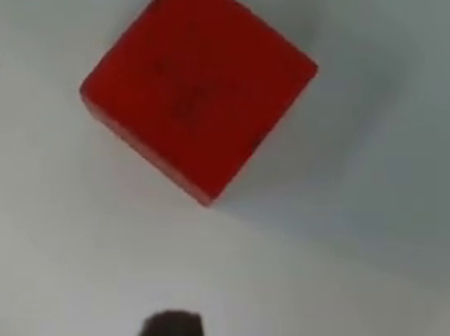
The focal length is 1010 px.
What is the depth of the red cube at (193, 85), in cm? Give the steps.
Physical size ≈ 5.1 cm
Edge pixels: (140, 153), (252, 12)
Apparent size = √((252 - 140)² + (153 - 12)²) = 180 px
Distance = focal length × physical size / apparent size = 1010 × 5.1 / 180 = 28.6 cm
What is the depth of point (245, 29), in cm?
28.9
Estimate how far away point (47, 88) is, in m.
0.33
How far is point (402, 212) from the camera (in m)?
0.33
